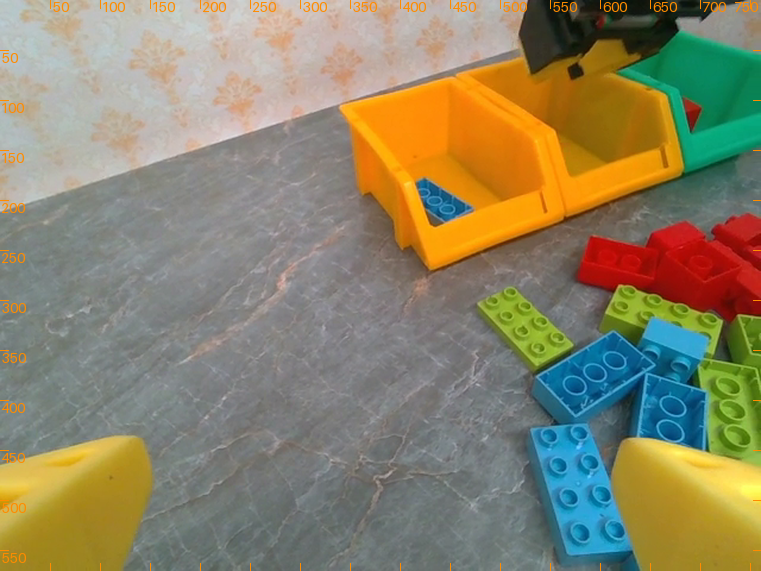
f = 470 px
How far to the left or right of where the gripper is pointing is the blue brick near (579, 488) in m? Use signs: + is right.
0.100

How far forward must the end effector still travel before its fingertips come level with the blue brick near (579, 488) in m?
0.097

